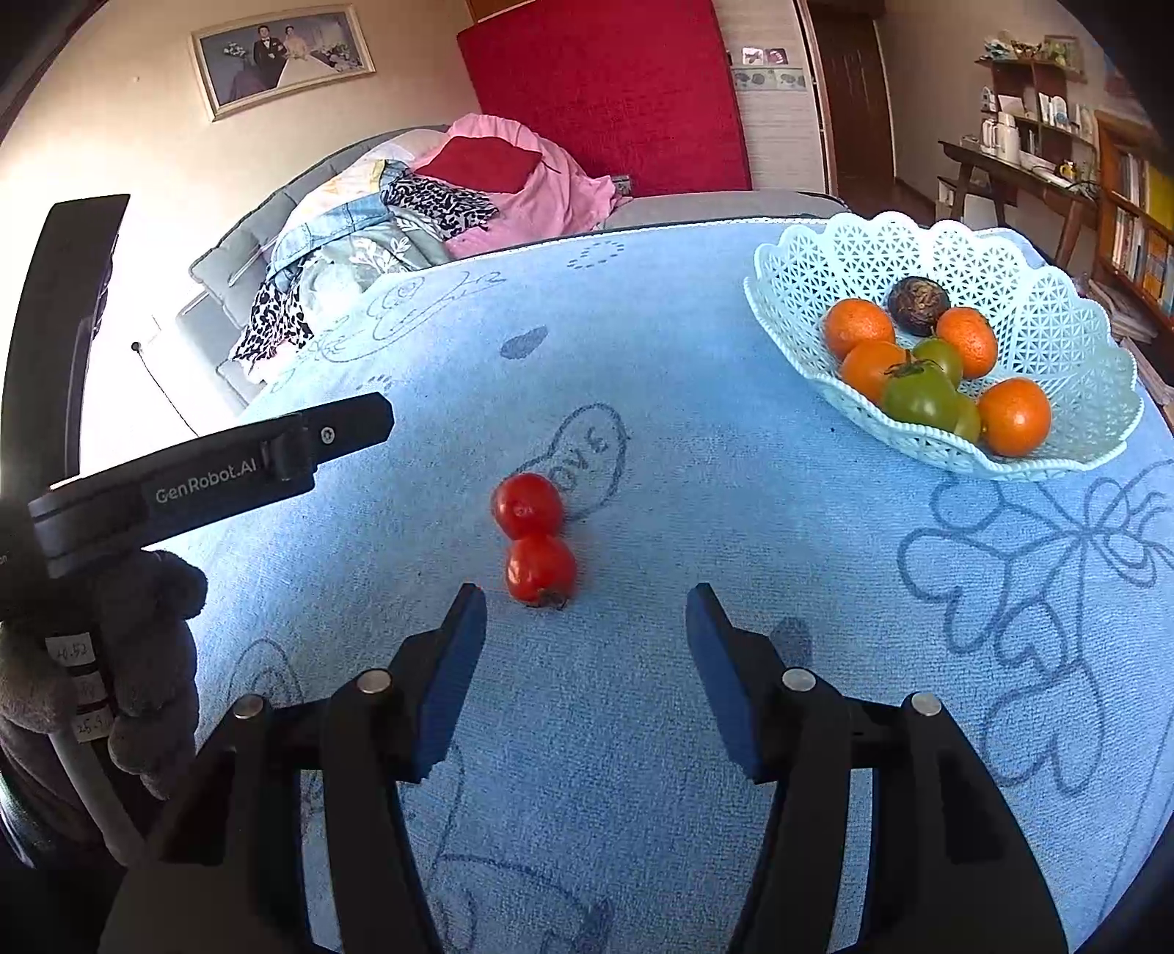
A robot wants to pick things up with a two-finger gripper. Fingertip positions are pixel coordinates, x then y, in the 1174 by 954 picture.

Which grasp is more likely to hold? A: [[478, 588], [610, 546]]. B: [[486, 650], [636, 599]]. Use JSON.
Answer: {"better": "A", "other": "slips"}

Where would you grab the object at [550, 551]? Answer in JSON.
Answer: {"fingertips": [[482, 563], [597, 533]]}

